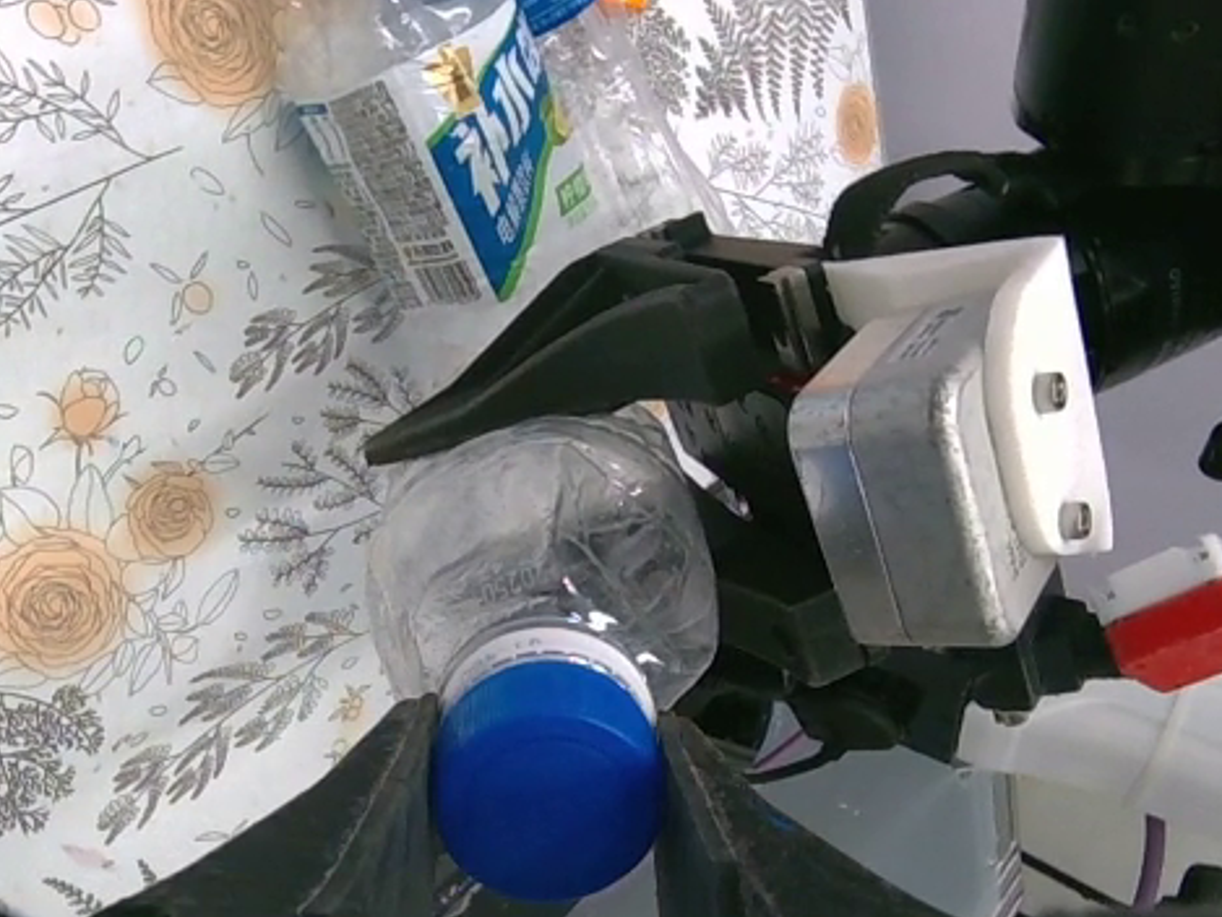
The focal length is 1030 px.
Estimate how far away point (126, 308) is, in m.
0.288
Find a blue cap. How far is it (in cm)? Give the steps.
Location: (545, 756)
Endpoints: (548, 663), (548, 900)
Size in the image = 900 - 663 = 237 px
Real size: about 3.1 cm
Depth = focal length * real size / size in the image = 1030 * 3.1 / 237 = 13.5 cm
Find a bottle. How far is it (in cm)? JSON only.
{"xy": [540, 561], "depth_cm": 17.3}
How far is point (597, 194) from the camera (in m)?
0.324
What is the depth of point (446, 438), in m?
0.241
